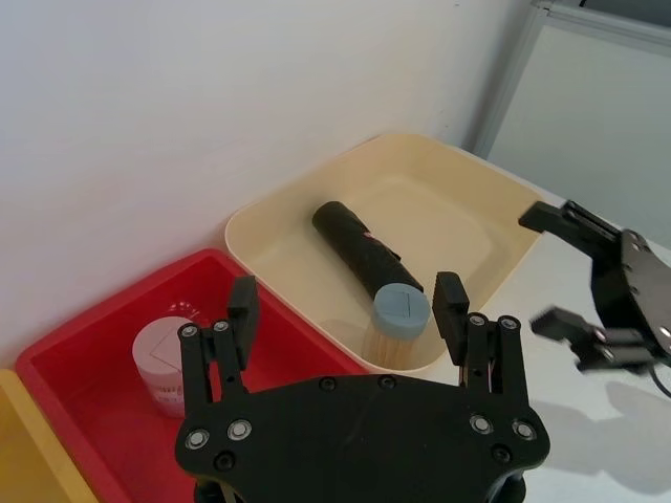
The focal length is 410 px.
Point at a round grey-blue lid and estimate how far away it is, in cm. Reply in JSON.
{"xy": [402, 309], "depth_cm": 36.7}
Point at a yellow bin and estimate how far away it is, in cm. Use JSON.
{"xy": [26, 477], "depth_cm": 29.4}
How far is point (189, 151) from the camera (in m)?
0.34
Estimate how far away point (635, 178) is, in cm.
73.1
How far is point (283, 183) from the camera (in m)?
0.48
